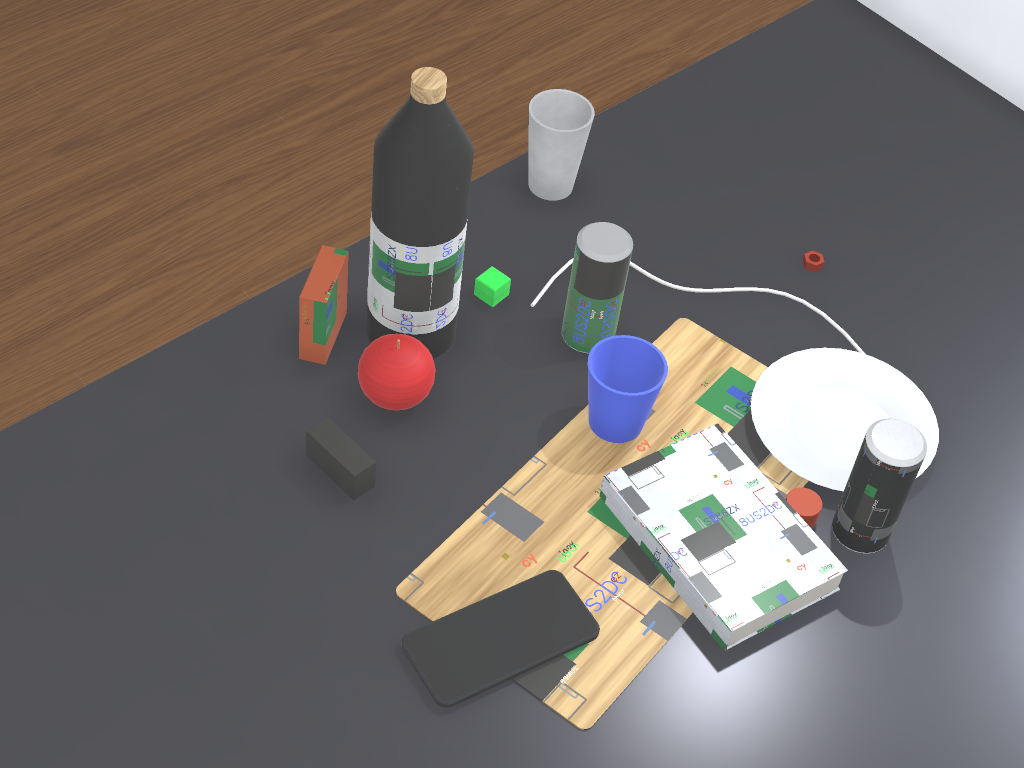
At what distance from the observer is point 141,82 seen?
9.245ft

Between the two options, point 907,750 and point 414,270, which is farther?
point 414,270

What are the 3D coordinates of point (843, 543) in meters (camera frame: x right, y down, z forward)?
(0.299, 0.144, 1.558)

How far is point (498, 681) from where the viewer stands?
4.682 feet

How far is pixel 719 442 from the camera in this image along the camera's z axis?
62.60 inches

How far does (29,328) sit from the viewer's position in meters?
2.444

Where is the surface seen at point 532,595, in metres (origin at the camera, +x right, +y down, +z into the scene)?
(0.018, 0.182, 1.485)

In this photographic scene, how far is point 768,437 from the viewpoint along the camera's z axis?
5.309ft

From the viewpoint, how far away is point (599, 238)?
160.6cm

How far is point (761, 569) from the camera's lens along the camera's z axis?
1499 millimetres

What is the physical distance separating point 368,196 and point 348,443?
1.198 meters

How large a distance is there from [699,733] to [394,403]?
1.349 ft

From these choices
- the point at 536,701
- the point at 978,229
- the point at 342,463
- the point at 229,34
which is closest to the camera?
the point at 536,701

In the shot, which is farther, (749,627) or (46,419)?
(46,419)

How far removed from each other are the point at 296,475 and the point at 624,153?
571mm

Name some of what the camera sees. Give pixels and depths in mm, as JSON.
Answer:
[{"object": "cylinder", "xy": [805, 504], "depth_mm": 1562}, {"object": "phone", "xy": [499, 638], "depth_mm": 1453}]

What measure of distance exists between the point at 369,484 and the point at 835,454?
441 millimetres

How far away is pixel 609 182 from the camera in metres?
1.861
